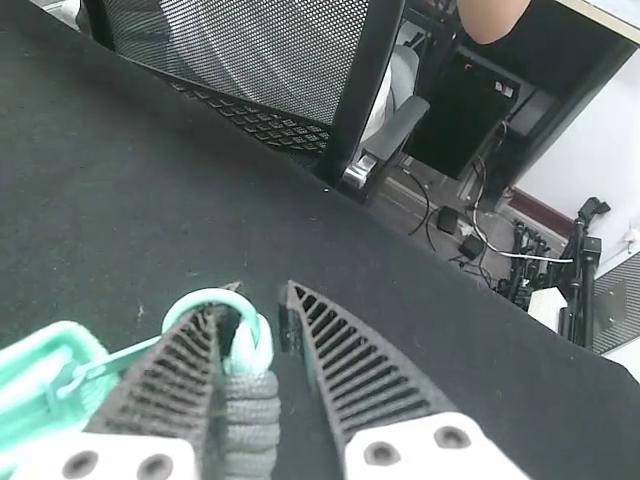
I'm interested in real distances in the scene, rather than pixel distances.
- Find the distance between the spot at pixel column 475, row 364 and the spot at pixel column 527, row 320.
- They're about 6.0 centimetres apart.
- How far is the spot at pixel column 374, row 233 to the spot at pixel column 568, row 378?
- 16.2 centimetres or so.
- camera to the spot at pixel column 593, row 449 distance pls
- About 28.3 centimetres from the camera.
- What's the range from the camera to the spot at pixel column 374, row 233?
- The camera is 33.2 centimetres from the spot at pixel column 374, row 233.
- Where along the depth axis is the spot at pixel column 568, row 378, counting from the camera?
- Estimated at 30.7 centimetres.
- Taking 20 centimetres as the threshold, is the spot at pixel column 281, row 278 beyond it from the camera?
- Yes
